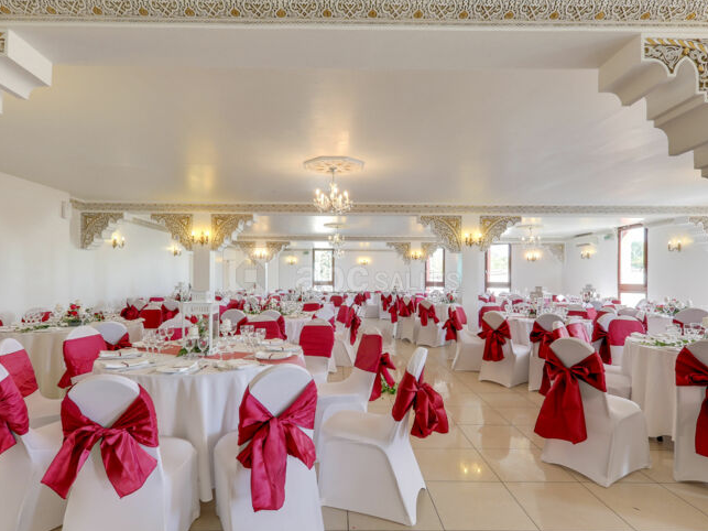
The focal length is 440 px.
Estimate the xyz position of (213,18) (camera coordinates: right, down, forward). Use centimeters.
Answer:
(-72, -126, 226)

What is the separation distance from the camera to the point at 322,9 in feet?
7.45

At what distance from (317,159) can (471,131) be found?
73.5 inches

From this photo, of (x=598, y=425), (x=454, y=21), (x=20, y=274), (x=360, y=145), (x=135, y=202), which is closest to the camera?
(x=454, y=21)

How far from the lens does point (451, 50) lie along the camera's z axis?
8.14 feet

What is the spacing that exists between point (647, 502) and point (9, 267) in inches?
316

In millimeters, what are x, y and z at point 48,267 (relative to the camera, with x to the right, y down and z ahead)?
(-5245, 32, 7445)

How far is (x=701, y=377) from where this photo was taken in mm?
2936

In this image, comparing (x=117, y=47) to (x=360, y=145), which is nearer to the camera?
(x=117, y=47)

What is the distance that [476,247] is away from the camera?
9.43 metres

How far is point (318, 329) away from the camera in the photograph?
169 inches

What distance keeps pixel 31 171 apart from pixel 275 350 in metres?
5.41

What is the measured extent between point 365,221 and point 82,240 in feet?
21.5

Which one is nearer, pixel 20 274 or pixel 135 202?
pixel 20 274

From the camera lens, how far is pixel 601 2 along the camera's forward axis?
2301 millimetres

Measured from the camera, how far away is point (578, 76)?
3.44 m

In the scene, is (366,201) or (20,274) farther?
(366,201)

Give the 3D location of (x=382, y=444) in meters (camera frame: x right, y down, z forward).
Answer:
(0.16, 1.02, 2.50)

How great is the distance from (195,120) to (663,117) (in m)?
3.74

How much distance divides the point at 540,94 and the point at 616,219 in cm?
954

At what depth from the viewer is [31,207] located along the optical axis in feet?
23.1

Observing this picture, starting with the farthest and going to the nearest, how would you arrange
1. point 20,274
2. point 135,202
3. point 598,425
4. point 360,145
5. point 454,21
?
point 135,202 → point 20,274 → point 360,145 → point 598,425 → point 454,21

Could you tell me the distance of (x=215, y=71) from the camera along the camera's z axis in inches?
128
